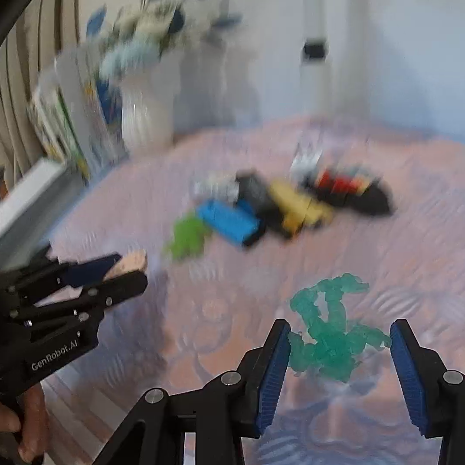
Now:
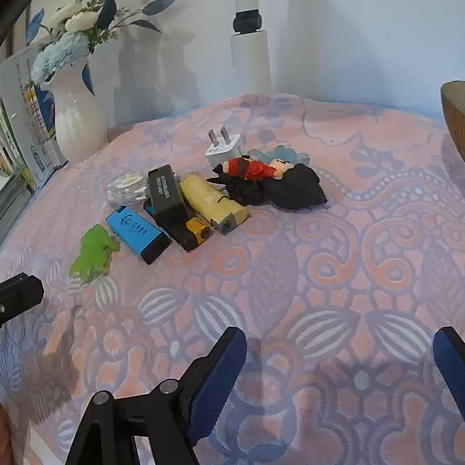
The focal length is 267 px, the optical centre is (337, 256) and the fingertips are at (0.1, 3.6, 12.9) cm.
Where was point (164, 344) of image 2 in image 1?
[269, 311]
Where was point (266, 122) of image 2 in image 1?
[336, 143]
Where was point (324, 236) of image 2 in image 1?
[395, 236]
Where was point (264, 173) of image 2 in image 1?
[349, 187]
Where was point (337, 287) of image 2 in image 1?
[407, 273]
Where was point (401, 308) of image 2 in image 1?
[453, 290]
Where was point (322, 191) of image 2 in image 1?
[392, 203]
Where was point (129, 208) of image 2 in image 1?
[220, 203]
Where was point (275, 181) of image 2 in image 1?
[357, 193]
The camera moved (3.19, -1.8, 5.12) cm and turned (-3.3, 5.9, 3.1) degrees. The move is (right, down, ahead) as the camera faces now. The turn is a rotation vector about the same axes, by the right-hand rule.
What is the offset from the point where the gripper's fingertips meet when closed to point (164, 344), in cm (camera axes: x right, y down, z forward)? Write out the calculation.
Same point in image 1: (269, 311)
Lens distortion: too large to triangulate
Depth ≈ 11.6 cm
Right of the camera ≈ -9.3 cm
Down from the camera ≈ 4.7 cm
Offset = (right, down, depth) − fingertips = (-9.3, 4.7, 11.6) − (0.1, 3.6, 12.9) = (-9.4, 1.1, -1.3) cm
If I closed now, would that point be between the fingertips? no
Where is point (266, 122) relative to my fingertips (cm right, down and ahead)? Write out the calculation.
Same point in image 1: (336, 143)
Lens distortion: too large to triangulate
Depth ≈ 24.3 cm
Right of the camera ≈ -7.4 cm
Down from the camera ≈ -13.8 cm
Offset = (right, down, depth) − fingertips = (-7.4, -13.8, 24.3) − (0.1, 3.6, 12.9) = (-7.5, -17.4, 11.4) cm
If I closed now, would that point be between the fingertips? no
